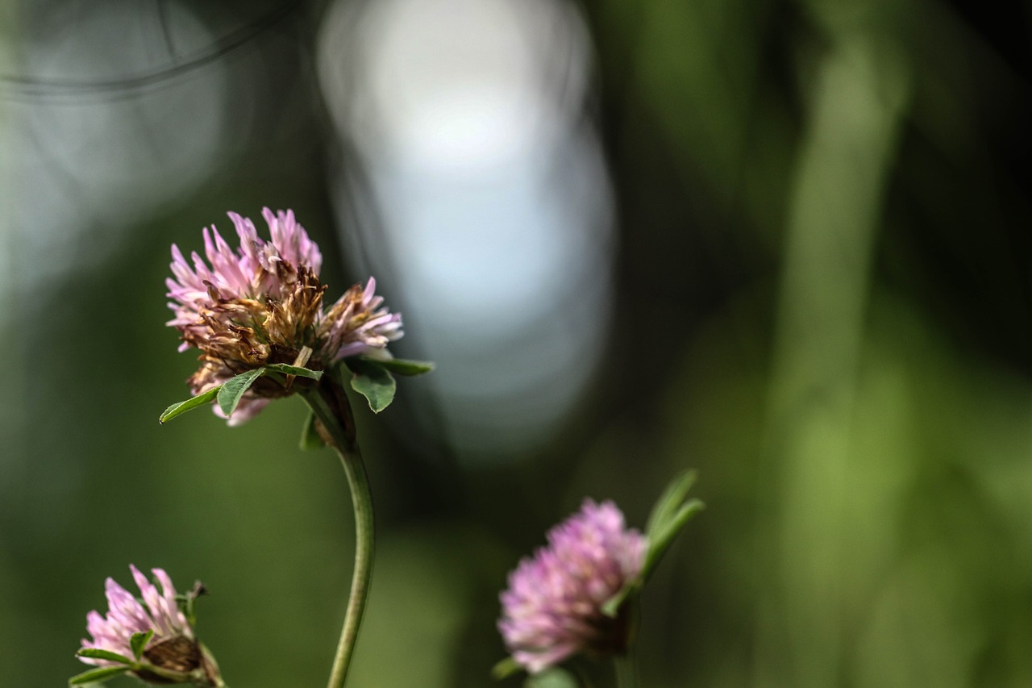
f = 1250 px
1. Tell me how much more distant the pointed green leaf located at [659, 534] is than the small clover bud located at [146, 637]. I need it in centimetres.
3.4
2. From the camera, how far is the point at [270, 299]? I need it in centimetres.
14.6
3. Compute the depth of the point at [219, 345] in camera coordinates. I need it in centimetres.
14.2
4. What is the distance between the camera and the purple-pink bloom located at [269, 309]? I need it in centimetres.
14.5
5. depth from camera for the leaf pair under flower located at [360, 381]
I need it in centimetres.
14.8
